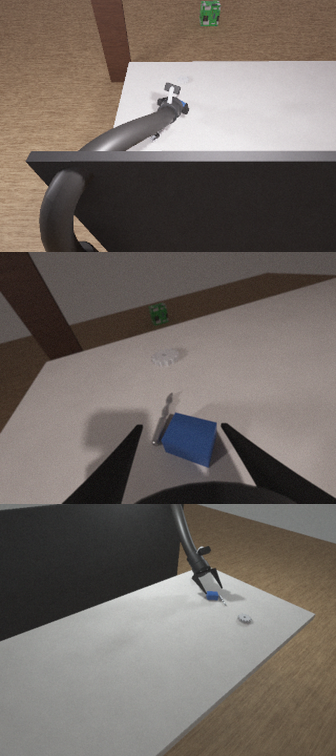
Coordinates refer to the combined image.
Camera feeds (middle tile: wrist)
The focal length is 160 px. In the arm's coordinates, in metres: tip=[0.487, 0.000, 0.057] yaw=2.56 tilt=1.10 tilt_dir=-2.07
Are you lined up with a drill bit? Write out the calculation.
Drill bit: pixel (162, 422)
Where the gripper would land if lowered vertically: (183, 431)
Gap right in the picture ≈ -0.024 m
Gap up in the picture ≈ 0.026 m
Picture right, in the arm's axes = (cos(yaw), sin(yaw)) = (cos(2.56), sin(2.56)) = (-0.836, 0.549)
Picture up, in the arm's axes = (-sin(yaw), cos(yaw)) = (-0.549, -0.836)
Move = gap right * picture right + gap up * picture up = -0.024 * (-0.836, 0.549) + 0.026 * (-0.549, -0.836) = (0.006, -0.035) m
Target = tip + move = (0.487, 0.000) + (0.006, -0.035) = (0.493, -0.035) m
Length of the move = sqrt(0.006^2 + (-0.035)^2) = 0.036 m
Lined up (within 0.02 m)? 0.036 >= 0.02, so no
